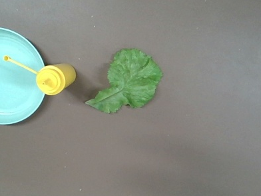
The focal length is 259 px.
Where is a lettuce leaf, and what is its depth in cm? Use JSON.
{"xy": [128, 80], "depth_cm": 54.8}
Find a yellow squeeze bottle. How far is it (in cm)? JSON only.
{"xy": [55, 79], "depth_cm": 40.6}
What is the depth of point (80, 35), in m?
0.535
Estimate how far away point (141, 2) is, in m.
0.522
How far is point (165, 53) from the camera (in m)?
0.545
